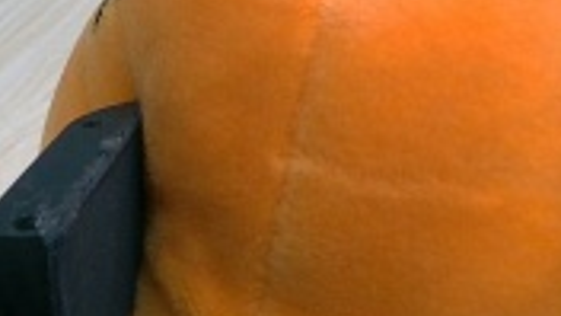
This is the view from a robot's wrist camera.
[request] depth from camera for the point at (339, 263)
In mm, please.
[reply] The depth is 70 millimeters.
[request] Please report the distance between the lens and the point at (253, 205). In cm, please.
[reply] Depth: 7.1 centimeters.
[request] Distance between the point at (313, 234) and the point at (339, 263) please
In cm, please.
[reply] I'd say 0.4 centimeters.
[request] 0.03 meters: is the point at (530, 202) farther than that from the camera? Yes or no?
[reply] Yes.
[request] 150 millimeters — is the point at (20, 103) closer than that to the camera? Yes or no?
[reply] No.
